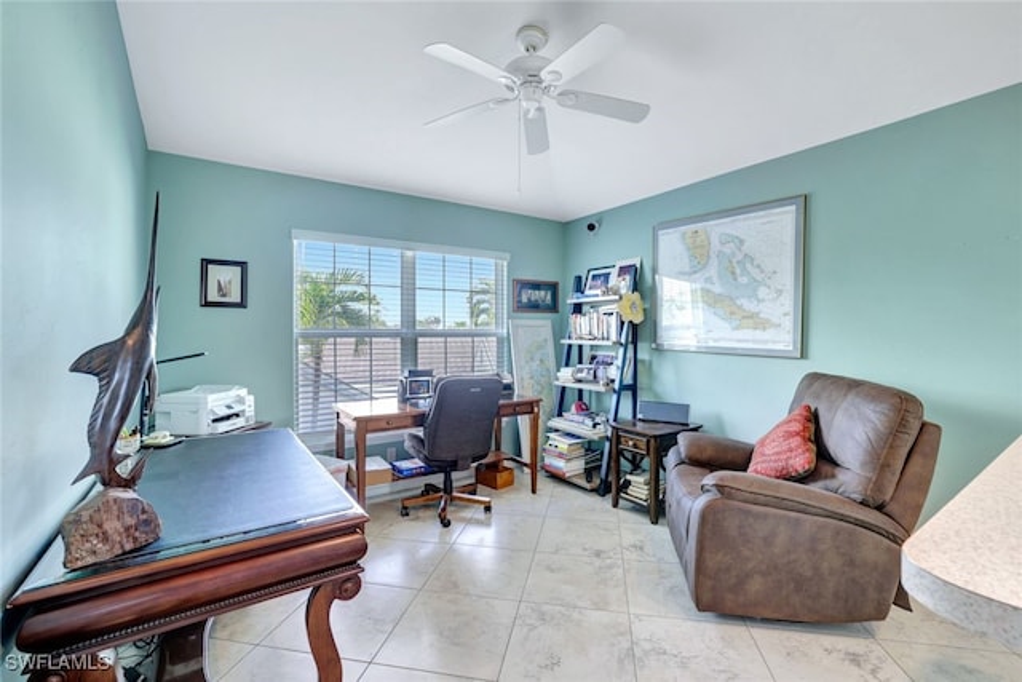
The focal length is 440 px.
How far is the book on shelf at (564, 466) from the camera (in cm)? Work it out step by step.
Edges: (542, 463), (585, 467)
Physical size ≈ 35.5 cm
Size in the image = sqrt((585 - 542)^2 + (467 - 463)^2) = 43 px
Distance = focal length * physical size / size in the image = 440 * 35.5 / 43 = 363.3 cm
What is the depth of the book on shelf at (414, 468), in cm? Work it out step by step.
Edges: (393, 475), (431, 469)
Physical size ≈ 29.4 cm
Size in the image = sqrt((431 - 393)^2 + (475 - 469)^2) = 38 px
Distance = focal length * physical size / size in the image = 440 * 29.4 / 38 = 340.4 cm
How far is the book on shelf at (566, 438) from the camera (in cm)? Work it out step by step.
Edges: (545, 438), (586, 441)
Physical size ≈ 34.4 cm
Size in the image = sqrt((586 - 545)^2 + (441 - 438)^2) = 41 px
Distance = focal length * physical size / size in the image = 440 * 34.4 / 41 = 369.2 cm
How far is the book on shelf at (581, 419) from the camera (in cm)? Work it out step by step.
Edges: (561, 417), (606, 421)
Physical size ≈ 38.3 cm
Size in the image = sqrt((606 - 561)^2 + (421 - 417)^2) = 45 px
Distance = focal length * physical size / size in the image = 440 * 38.3 / 45 = 374.5 cm
